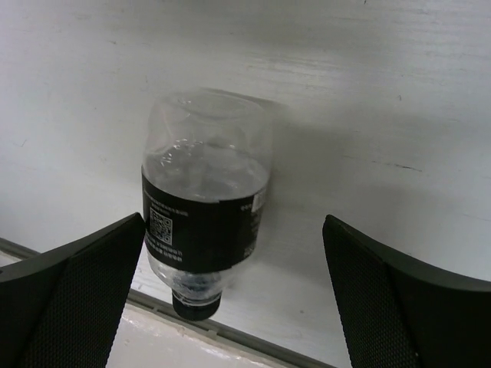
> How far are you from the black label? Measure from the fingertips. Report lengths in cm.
I estimate 2 centimeters.
